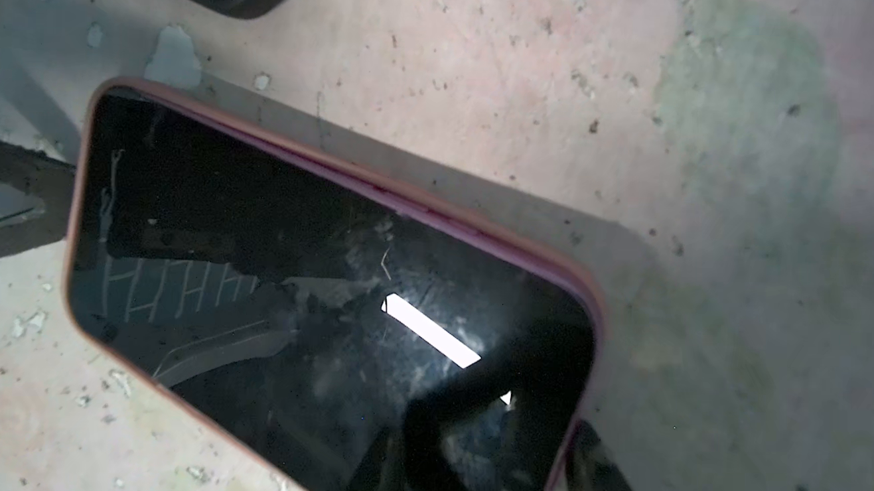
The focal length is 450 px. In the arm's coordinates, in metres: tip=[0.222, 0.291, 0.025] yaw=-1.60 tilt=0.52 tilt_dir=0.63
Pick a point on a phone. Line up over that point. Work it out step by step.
Phone: at (276, 279)
Going straight down, the gripper lands at: (477, 441)
Offset right in the picture: about -0.052 m
Offset up in the picture: about 0.028 m
Picture right, in the arm's axes = (cos(yaw), sin(yaw)) = (cos(-1.60), sin(-1.60)) = (-0.029, -1.000)
Picture up, in the arm's axes = (-sin(yaw), cos(yaw)) = (1.000, -0.029)
Move = offset right * picture right + offset up * picture up = -0.052 * (-0.029, -1.000) + 0.028 * (1.000, -0.029) = (0.030, 0.051) m
Target = tip + move = (0.222, 0.291) + (0.030, 0.051) = (0.252, 0.342) m
Distance to move = sqrt(0.030^2 + 0.051^2) = 0.059 m
Lined up to begin with (within 0.02 m)? 0.059 >= 0.02, so no
